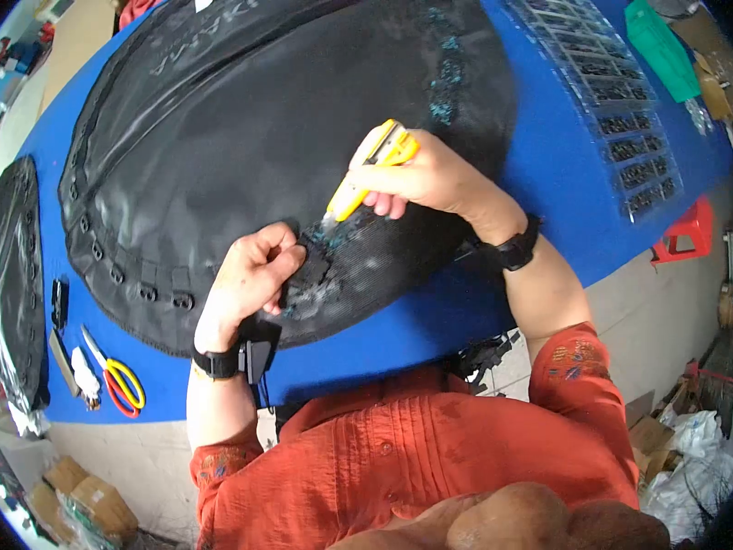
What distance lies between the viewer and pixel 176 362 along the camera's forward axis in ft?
1.102

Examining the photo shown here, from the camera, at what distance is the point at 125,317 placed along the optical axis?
0.333m

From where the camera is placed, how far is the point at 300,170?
32.4 cm

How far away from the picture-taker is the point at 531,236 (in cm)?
25.5

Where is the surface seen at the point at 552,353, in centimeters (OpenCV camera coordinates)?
(21.9, 9.3, 27.0)

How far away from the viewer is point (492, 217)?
24.0 cm

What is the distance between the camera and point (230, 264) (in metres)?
0.263

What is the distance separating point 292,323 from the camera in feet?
1.108

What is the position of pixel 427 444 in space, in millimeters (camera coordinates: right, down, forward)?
(59, 163, 231)

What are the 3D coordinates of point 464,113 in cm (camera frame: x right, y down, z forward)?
(13.7, -22.3, 32.7)

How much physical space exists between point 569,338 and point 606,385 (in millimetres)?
84

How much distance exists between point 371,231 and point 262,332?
0.186 metres

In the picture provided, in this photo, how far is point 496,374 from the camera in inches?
42.90

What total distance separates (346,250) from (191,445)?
1.177 ft

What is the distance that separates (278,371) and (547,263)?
0.349m

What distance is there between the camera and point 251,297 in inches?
10.21

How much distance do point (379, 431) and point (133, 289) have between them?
0.413 m
